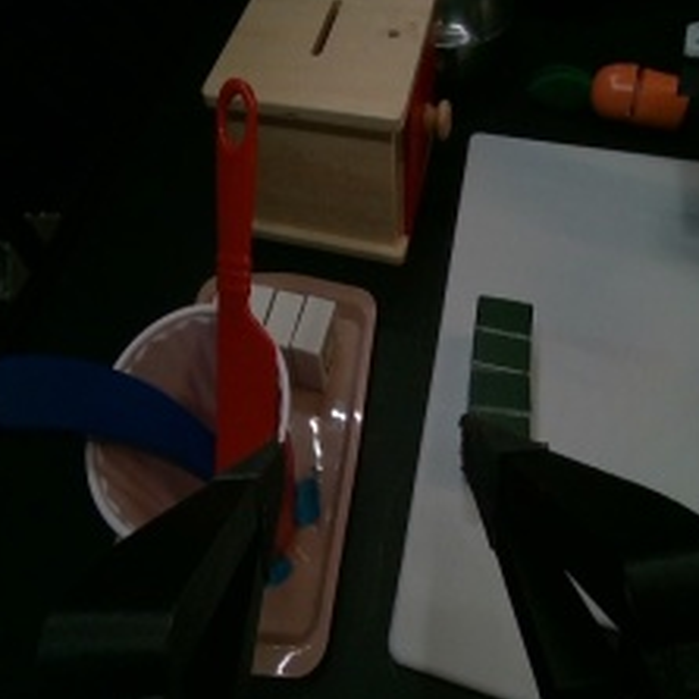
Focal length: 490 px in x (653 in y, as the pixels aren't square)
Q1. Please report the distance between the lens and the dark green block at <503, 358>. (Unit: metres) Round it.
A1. 0.31 metres.

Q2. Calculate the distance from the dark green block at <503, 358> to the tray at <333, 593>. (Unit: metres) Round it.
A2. 0.15 metres.

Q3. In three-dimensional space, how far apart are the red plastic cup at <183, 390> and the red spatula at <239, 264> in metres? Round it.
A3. 0.07 metres.

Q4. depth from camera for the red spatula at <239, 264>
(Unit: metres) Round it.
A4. 0.25 metres.

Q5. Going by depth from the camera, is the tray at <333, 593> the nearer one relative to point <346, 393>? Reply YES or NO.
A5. YES.

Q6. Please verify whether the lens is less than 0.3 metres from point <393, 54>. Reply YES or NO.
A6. NO.

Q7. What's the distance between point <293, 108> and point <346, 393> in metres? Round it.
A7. 0.15 metres.

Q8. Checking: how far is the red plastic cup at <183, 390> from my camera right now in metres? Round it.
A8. 0.28 metres.

